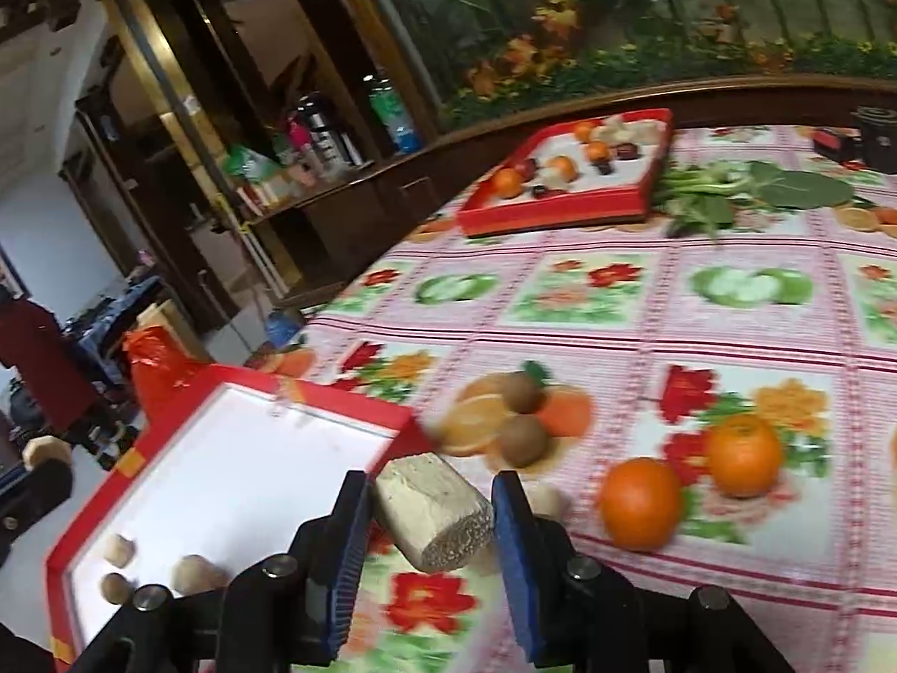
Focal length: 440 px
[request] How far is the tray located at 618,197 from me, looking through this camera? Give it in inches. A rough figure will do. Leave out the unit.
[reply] 13
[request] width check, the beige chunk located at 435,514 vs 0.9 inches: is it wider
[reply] yes
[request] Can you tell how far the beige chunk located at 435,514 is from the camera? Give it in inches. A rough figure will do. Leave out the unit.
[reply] 4
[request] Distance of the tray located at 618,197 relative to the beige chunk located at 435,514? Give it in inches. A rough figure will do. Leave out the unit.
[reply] 13
